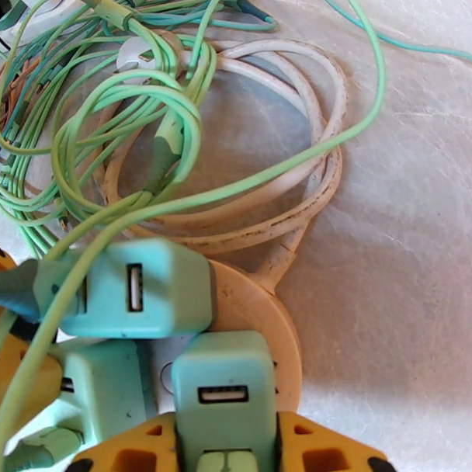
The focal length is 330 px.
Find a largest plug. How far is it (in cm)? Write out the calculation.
Pixel: (136, 288)
Edges: (136, 240), (136, 338)
Apparent size = 338 - 240 = 98 px
Actual size: about 2.6 cm
Distance from the camera = focal length * actual size / apparent size = 330 * 2.6 / 98 = 8.8 cm
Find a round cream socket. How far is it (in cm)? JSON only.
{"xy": [257, 303], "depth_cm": 10.6}
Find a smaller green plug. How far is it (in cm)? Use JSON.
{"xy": [222, 388], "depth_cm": 7.5}
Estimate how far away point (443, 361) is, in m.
0.126
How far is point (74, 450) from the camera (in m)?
0.075
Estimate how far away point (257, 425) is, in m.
0.072
